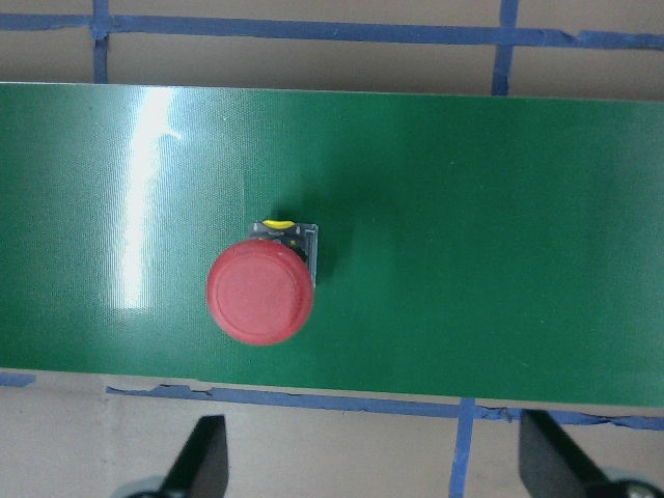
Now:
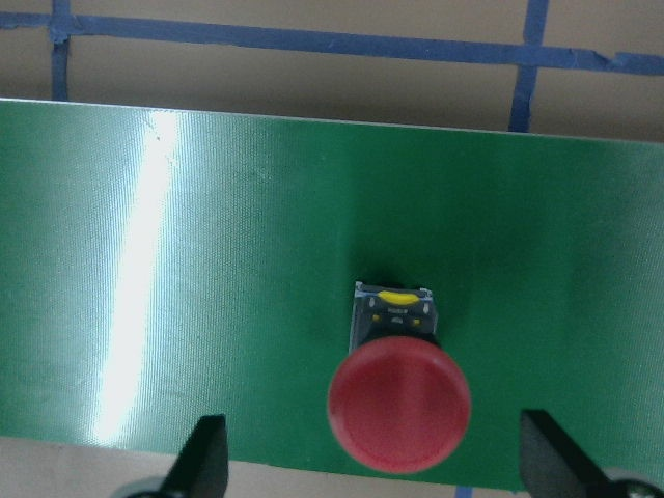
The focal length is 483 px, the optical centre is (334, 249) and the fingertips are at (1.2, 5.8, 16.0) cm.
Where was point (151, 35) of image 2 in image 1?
[179, 30]
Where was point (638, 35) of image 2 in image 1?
[600, 15]
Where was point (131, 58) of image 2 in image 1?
[162, 50]
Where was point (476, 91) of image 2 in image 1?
[461, 68]
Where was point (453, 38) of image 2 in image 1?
[440, 24]
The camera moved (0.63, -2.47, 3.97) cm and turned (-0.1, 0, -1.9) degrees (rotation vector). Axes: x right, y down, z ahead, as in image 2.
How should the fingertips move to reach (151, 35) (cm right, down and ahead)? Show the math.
In image 1: (179, 30)
Lens distortion: small
With the camera's turn undone = (179, 30) rotated by (0.1, 0, 1.9) degrees = (186, 24)
Parallax in x = 186 − 151 = 35 px
Pixels from centre = 186 − 334 = -148 px
Depth = (focal length × move right − pixels from centre × move ahead) ÷ parallax = (483 × 0.63 − (-148) × 3.97) ÷ 35 = (304.29 − (-587.56)) ÷ 35 = 891.85 ÷ 35 = 25.5 cm
Right of the camera = (x − centre x) × depth ÷ focal length = (151 − 334) × 25.5 ÷ 483 = -9.7 cm
Down from the camera = (y − centre y) × depth ÷ focal length = (35 − 249) × 25.5 ÷ 483 = -11.3 cm
Offset = (right, down, depth) − fingertips = (-9.7, -11.3, 25.5) − (1.2, 5.8, 16.0) = (-10.9, -17.1, 9.5) cm
Is that point where the fingertips would close? no
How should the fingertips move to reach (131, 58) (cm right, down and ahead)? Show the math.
In image 1: (162, 50)
Lens distortion: small
With the camera's turn undone = (162, 50) rotated by (0.1, 0, 1.9) degrees = (169, 43)
Parallax in x = 169 − 131 = 38 px
Pixels from centre = 169 − 334 = -165 px
Depth = (focal length × move right − pixels from centre × move ahead) ÷ parallax = (483 × 0.63 − (-165) × 3.97) ÷ 38 = (304.29 − (-655.05)) ÷ 38 = 959.34 ÷ 38 = 25.2 cm
Right of the camera = (x − centre x) × depth ÷ focal length = (131 − 334) × 25.2 ÷ 483 = -10.6 cm
Down from the camera = (y − centre y) × depth ÷ focal length = (58 − 249) × 25.2 ÷ 483 = -10.0 cm
Offset = (right, down, depth) − fingertips = (-10.6, -10.0, 25.2) − (1.2, 5.8, 16.0) = (-11.8, -15.8, 9.2) cm
Is that point where the fingertips would close? no
